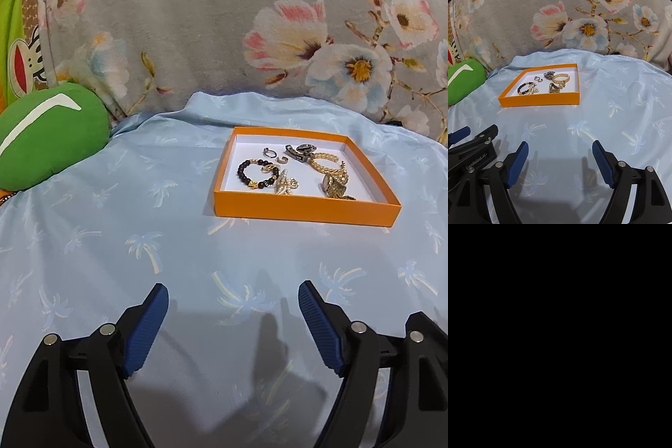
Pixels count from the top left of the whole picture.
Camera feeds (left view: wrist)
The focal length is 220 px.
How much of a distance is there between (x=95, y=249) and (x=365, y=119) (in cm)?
51.2

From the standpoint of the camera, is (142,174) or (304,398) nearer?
(304,398)

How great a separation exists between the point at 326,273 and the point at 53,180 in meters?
0.473

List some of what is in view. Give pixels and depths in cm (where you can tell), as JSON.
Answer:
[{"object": "gold watch", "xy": [334, 189], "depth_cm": 23.7}, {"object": "dark metal clasp", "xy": [298, 151], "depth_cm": 31.6}, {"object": "black bead bracelet", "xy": [255, 173]}, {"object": "floral grey blanket", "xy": [267, 49], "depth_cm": 33.8}, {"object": "silver ring", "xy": [269, 152]}, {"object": "green cushion", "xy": [43, 141]}]

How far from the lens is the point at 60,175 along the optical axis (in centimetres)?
33.9

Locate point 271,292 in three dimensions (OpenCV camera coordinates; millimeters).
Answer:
(35, 51, 156)

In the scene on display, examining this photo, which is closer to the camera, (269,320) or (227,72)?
(269,320)

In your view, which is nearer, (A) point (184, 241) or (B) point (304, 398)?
(B) point (304, 398)

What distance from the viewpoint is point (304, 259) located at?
177mm

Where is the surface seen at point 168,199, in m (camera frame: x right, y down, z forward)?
(-0.066, -0.029, 0.252)

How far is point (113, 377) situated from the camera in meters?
0.048

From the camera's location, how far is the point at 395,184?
25.3cm

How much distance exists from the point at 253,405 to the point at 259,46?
0.533 m

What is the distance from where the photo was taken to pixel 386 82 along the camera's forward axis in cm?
32.1

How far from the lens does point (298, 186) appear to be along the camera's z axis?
261 millimetres

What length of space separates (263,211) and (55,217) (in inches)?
10.89

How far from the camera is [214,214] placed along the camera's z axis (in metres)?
0.226

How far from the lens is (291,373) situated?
108 mm
